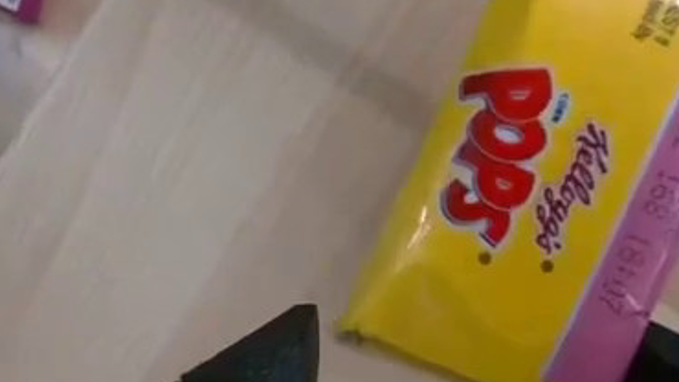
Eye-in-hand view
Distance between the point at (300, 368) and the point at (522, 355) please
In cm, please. 3.3 cm
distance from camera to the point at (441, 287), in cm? 8.1 cm
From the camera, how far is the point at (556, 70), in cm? 7.9 cm
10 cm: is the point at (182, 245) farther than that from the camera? yep
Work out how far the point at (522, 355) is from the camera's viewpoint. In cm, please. 8.0 cm
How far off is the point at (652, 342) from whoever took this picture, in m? 0.080 m
